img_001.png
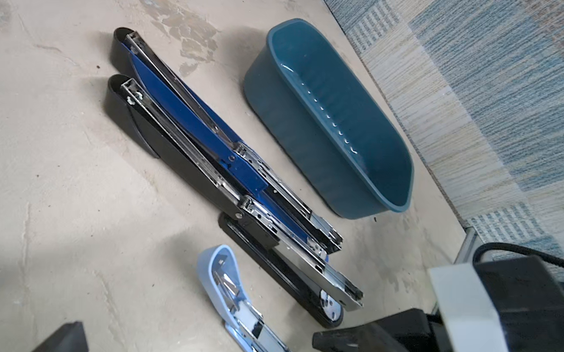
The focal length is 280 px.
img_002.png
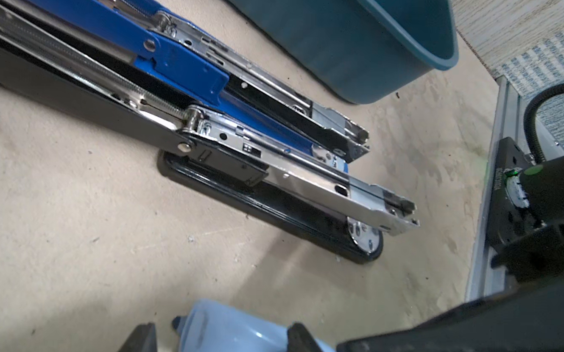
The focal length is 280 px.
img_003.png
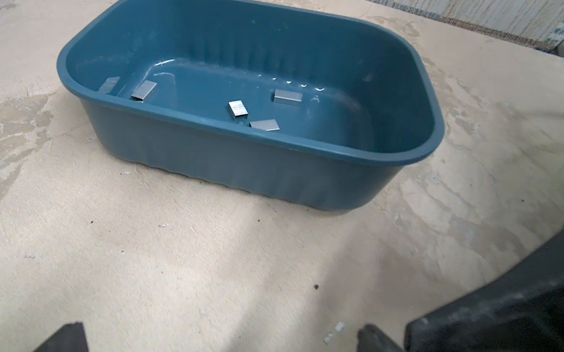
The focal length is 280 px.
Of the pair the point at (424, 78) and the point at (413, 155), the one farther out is the point at (424, 78).
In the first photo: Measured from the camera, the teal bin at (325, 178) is 34.6 cm away.
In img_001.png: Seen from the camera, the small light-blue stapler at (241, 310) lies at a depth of 20.9 cm.
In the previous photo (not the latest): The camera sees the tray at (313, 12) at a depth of 19.7 cm.
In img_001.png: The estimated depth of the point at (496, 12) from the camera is 64.1 cm.
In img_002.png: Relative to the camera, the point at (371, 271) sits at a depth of 20.2 cm.
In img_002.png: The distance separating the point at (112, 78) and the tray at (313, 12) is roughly 14.0 cm.
